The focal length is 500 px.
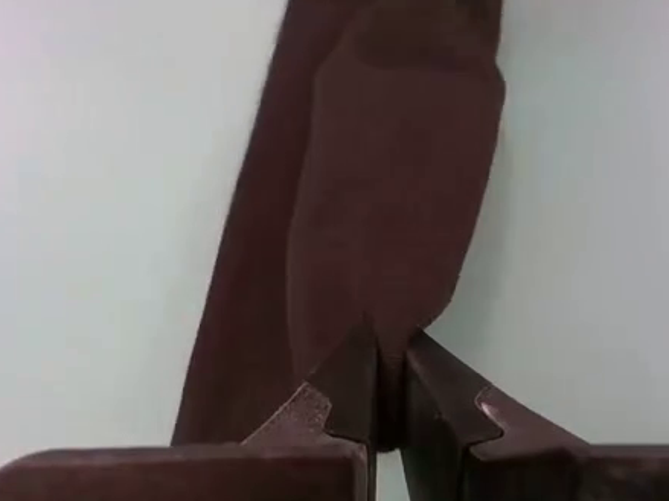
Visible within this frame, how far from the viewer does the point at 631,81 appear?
212 millimetres

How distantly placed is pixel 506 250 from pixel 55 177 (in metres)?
0.199

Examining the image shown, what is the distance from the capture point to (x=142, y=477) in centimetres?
3.5

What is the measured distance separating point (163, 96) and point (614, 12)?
21.7 centimetres

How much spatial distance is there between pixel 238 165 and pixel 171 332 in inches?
3.03

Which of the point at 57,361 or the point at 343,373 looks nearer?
the point at 343,373

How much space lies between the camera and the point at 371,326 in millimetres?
103

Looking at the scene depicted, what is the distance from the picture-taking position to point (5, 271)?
20.5cm

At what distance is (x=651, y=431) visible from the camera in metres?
0.153

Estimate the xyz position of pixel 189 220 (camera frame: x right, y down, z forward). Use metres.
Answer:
(-0.061, -0.013, 0.207)

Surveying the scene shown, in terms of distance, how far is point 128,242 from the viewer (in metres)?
0.205

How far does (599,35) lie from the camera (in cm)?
22.5

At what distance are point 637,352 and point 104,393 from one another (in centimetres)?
18.8

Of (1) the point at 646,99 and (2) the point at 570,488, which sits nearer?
(2) the point at 570,488

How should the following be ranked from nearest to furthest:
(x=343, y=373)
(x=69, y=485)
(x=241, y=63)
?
(x=69, y=485)
(x=343, y=373)
(x=241, y=63)

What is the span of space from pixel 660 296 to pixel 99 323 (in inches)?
8.15

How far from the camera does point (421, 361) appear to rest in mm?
83

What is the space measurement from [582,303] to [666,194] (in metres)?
0.058

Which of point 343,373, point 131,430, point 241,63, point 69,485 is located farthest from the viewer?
point 241,63

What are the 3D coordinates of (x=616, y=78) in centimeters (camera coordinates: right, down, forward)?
(12.3, -7.5, 21.4)

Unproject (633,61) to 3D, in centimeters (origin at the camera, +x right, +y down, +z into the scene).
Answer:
(13.2, -8.3, 21.7)

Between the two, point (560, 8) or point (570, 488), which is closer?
point (570, 488)

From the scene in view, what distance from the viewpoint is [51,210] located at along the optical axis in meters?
0.217
